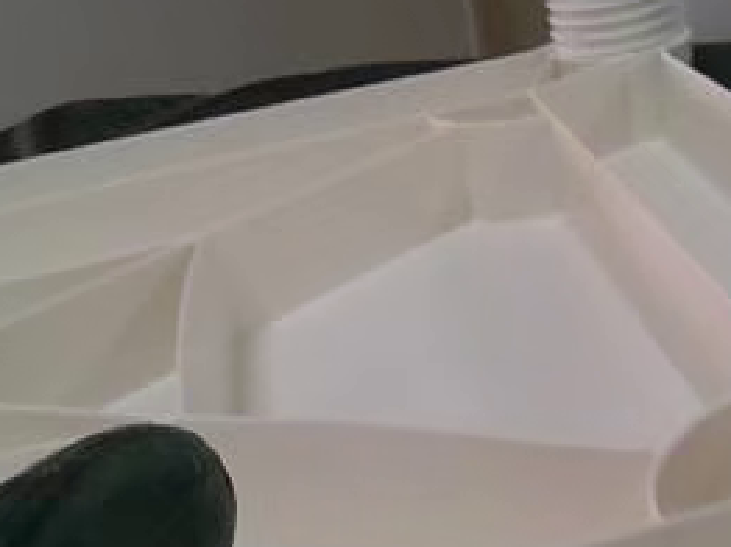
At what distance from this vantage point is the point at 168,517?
9.1cm

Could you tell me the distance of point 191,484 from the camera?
9.6cm

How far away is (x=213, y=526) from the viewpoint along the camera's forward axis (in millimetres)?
100

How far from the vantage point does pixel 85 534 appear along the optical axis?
7.8cm
